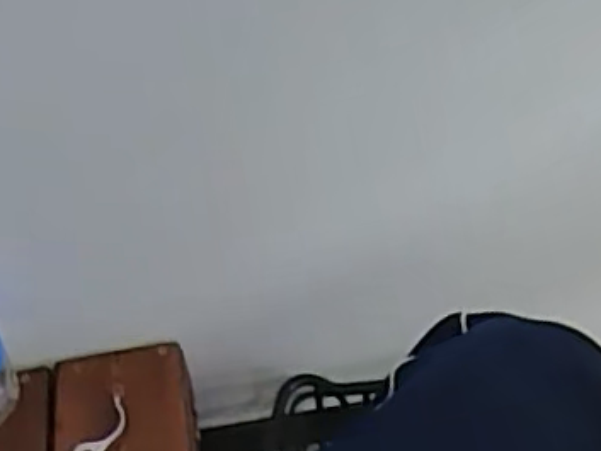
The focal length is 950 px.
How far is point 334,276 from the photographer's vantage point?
0.710m

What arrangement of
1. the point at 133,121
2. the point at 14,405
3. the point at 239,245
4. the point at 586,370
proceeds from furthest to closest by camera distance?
the point at 14,405 → the point at 239,245 → the point at 133,121 → the point at 586,370

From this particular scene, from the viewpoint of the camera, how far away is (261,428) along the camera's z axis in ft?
2.812

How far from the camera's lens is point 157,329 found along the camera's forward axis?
0.732 metres

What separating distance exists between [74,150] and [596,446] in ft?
1.029

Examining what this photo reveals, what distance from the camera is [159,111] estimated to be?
0.468m

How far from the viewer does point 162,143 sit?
19.97 inches

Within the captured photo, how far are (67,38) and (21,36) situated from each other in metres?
0.027

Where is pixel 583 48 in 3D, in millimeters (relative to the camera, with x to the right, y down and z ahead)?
(164, -103, 549)

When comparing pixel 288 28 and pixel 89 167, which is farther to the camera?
pixel 89 167

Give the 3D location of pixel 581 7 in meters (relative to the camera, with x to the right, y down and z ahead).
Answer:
(0.151, -0.117, 0.506)

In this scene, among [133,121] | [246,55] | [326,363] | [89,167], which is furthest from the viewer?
[326,363]

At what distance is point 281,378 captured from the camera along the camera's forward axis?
810mm

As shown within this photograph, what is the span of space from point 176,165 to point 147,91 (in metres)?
0.100

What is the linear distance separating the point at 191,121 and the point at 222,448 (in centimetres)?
46.2

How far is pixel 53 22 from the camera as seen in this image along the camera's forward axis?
38.3 centimetres

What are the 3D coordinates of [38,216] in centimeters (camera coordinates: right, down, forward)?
(-16.1, -0.5, 59.2)

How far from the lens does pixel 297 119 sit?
506 mm

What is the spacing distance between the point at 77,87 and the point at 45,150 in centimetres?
8.5

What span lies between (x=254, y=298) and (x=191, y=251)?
0.281ft

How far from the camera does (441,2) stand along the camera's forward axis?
439mm

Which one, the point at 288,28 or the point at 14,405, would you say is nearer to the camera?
the point at 288,28

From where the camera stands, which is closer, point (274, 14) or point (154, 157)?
point (274, 14)
